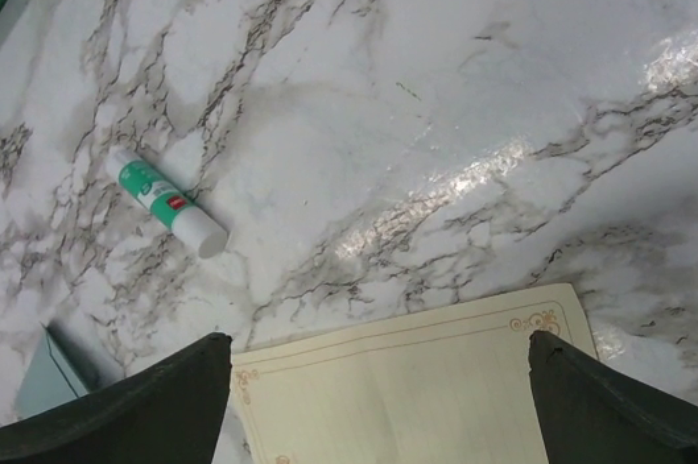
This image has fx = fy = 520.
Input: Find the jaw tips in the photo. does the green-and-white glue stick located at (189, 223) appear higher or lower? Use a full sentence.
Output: In the photo, the green-and-white glue stick located at (189, 223) appears higher than the jaw tips.
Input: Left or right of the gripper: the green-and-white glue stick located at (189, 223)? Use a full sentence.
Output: The green-and-white glue stick located at (189, 223) is positioned to the gripper's left.
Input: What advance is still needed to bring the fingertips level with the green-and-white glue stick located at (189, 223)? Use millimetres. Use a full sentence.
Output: For the fingertips to be even with the green-and-white glue stick located at (189, 223), the arm must advance 117 millimetres.
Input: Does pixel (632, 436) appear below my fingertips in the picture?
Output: Yes.
